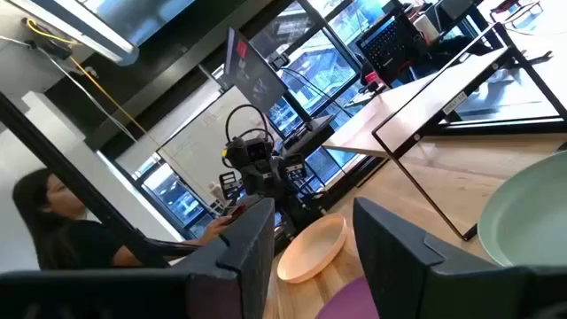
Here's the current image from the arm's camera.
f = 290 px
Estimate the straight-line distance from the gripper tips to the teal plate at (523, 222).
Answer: Close to 330 mm.
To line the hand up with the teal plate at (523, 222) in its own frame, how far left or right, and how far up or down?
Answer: Shift 250 mm to the right and 121 mm down.
